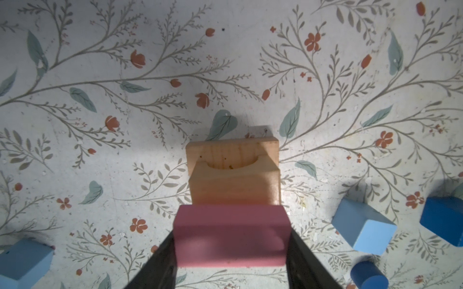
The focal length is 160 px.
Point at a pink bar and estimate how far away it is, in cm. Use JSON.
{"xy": [222, 235], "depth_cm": 8.1}
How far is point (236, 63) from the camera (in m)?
0.129
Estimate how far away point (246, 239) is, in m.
0.081
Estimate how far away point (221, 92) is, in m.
0.133
